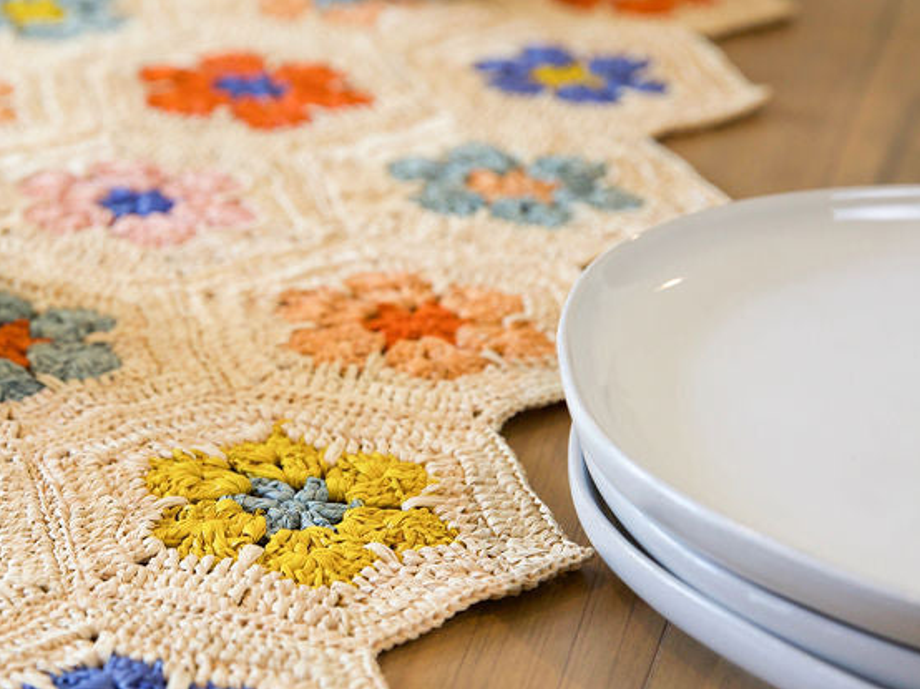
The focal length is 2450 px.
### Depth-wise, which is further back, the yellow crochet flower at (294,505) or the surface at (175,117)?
The more distant is the surface at (175,117).

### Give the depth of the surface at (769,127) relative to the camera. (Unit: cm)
Close to 81.8 cm.

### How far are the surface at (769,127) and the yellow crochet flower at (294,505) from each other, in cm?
Best guess: 30.7 cm.

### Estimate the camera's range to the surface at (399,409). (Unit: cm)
Estimated at 63.5 cm.

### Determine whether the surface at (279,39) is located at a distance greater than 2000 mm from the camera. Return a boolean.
False

